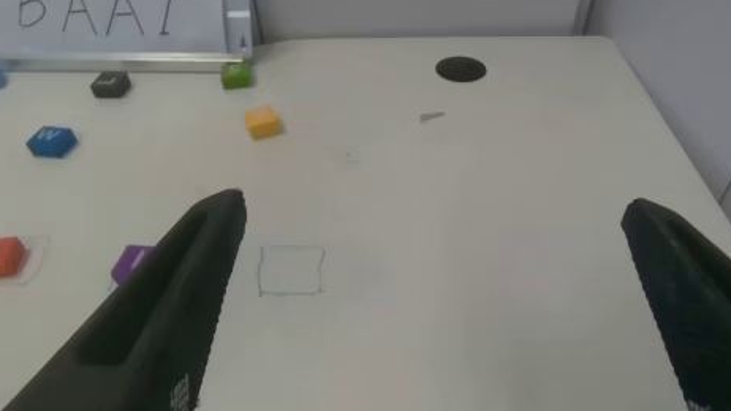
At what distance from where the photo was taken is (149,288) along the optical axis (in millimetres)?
92

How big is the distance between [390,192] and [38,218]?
30.2cm

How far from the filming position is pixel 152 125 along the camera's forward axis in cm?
54.7

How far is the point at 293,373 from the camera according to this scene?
33.2cm

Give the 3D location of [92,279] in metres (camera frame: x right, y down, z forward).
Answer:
(-0.208, 0.057, 0.400)

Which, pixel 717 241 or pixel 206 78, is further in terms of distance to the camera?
pixel 206 78

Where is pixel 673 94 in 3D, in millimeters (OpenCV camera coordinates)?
(316, -115, 514)

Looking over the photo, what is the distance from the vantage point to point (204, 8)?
603mm

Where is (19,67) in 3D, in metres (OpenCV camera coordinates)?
(-0.407, -0.162, 0.634)

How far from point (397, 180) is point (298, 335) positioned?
6.93 inches

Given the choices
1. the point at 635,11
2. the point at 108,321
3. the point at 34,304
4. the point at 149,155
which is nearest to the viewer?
the point at 108,321

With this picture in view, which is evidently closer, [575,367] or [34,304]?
[575,367]

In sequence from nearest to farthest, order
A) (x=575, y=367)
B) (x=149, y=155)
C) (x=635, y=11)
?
(x=575, y=367) < (x=149, y=155) < (x=635, y=11)

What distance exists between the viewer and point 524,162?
1.569ft

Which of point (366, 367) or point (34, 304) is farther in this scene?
point (34, 304)

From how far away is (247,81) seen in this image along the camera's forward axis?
58.6 centimetres

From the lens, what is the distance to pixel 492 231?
41.6cm

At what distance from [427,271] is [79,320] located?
10.00 inches

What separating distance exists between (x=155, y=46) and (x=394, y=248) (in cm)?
40.4

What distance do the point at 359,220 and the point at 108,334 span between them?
0.35 metres

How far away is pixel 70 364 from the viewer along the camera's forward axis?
78mm

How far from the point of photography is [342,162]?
1.602ft

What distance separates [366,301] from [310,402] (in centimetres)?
8.4
